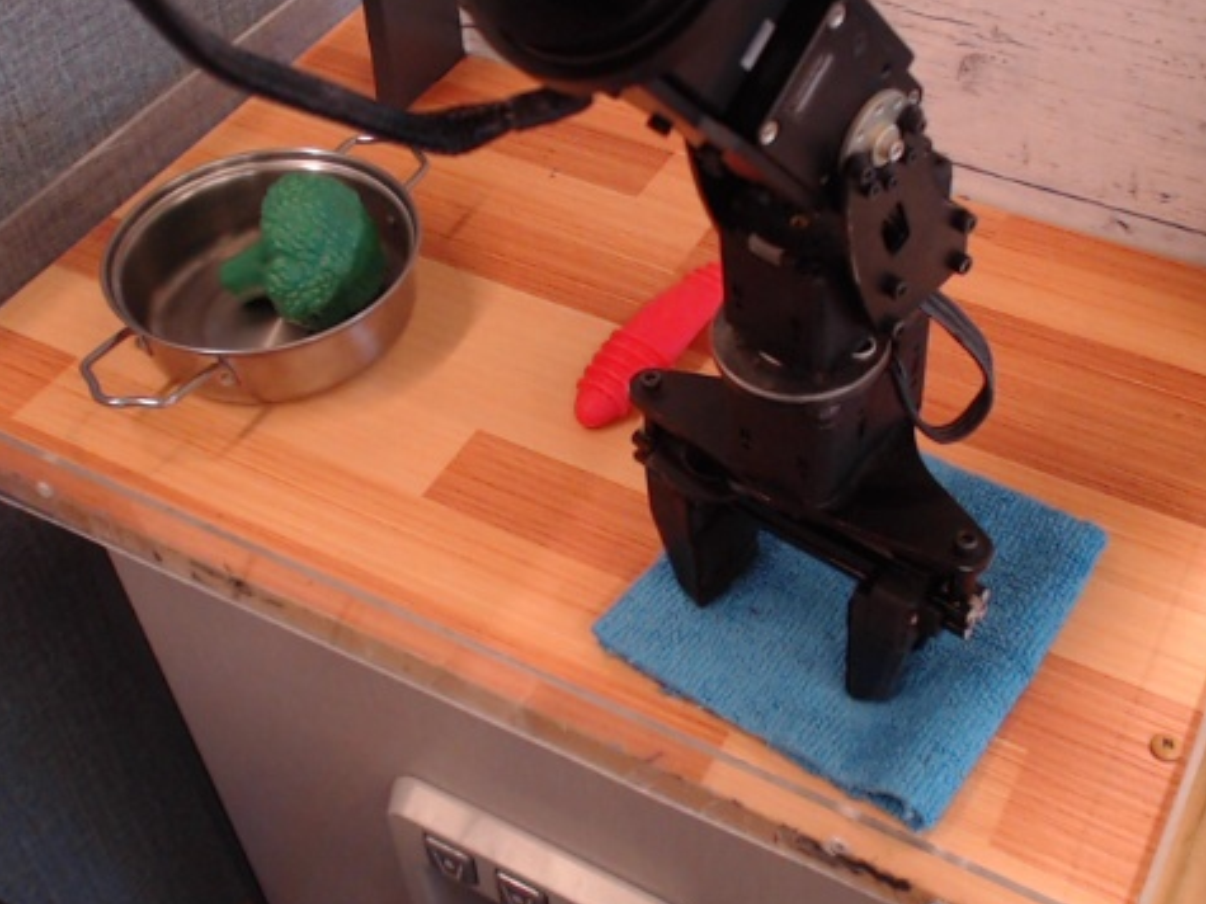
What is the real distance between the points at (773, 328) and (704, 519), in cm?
9.7
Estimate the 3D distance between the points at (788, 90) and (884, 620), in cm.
15.5
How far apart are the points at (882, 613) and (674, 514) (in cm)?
6.4
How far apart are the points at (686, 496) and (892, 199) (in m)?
0.126
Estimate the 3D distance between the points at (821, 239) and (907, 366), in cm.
6.5
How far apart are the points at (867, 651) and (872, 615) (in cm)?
1.7
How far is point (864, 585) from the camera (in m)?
0.371
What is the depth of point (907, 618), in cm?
36.4
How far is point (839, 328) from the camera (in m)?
0.323
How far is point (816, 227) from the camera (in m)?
0.314
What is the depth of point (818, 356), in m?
0.324
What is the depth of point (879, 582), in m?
0.372
